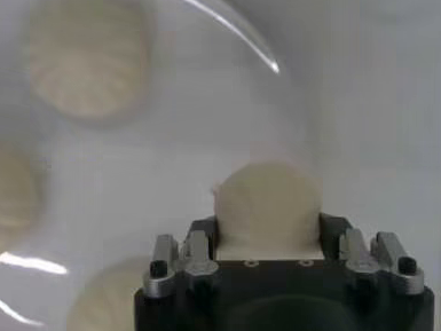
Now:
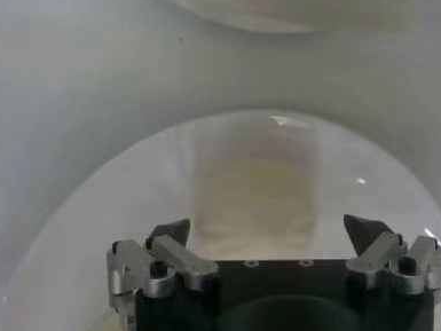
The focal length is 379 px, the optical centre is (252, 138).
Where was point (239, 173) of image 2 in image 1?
[72, 16]
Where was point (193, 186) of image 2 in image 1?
[22, 26]
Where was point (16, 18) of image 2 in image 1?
out of view
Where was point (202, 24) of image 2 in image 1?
out of view
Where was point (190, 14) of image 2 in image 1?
out of view
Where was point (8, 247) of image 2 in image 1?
out of view
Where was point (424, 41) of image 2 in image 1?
out of view
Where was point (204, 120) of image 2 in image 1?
out of view
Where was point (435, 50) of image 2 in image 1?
out of view
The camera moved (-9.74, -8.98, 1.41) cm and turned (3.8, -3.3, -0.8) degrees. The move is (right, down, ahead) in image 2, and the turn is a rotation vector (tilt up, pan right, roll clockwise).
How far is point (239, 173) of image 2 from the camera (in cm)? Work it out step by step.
In image 1: (72, 16)
Lens distortion: small
Corrected for the turn = (72, 16) rotated by (-3.8, 3.3, 0.8) degrees = (103, 44)
Shift in x = 103 − 239 = -136 px
Pixels from centre = 103 − 252 = -149 px
Depth = (focal length × move right − pixels from centre × move ahead) / shift = (379 × (-9.74) − (-149) × 1.41) / (-136) = (-3691.46 − (-210.09)) / (-136) = -3481.37 / (-136) = 25.6 cm
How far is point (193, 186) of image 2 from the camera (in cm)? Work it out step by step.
In image 1: (22, 26)
Lens distortion: small
Corrected for the turn = (22, 26) rotated by (-3.8, 3.3, 0.8) degrees = (56, 53)
Shift in x = 56 − 193 = -137 px
Pixels from centre = 56 − 252 = -196 px
Depth = (focal length × move right − pixels from centre × move ahead) / shift = (379 × (-9.74) − (-196) × 1.41) / (-137) = (-3691.46 − (-276.36)) / (-137) = -3415.1 / (-137) = 24.9 cm
